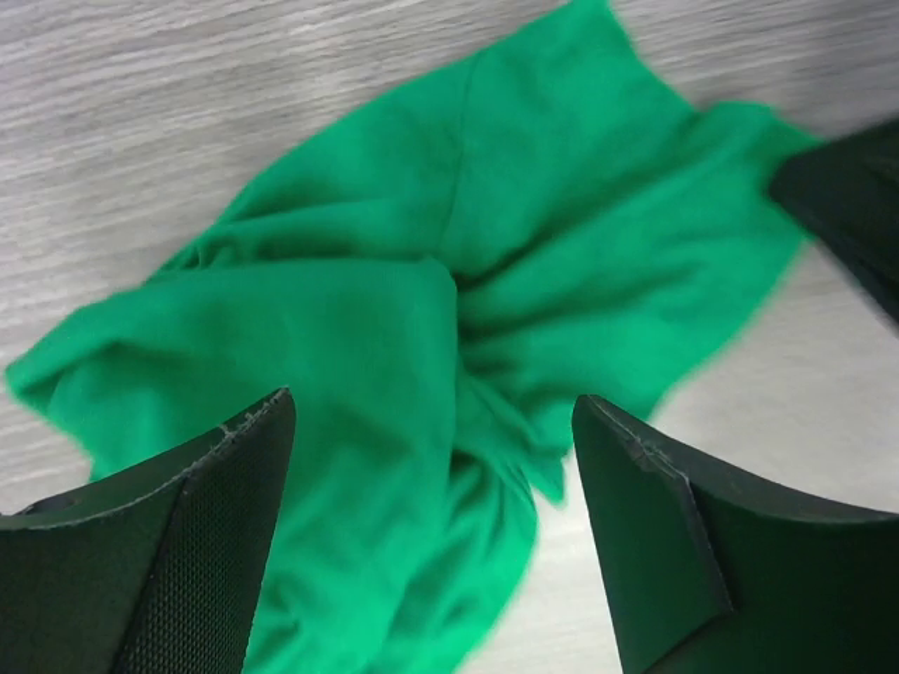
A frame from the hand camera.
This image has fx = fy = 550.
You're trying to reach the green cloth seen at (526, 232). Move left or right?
right
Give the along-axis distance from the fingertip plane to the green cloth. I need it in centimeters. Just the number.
6.9
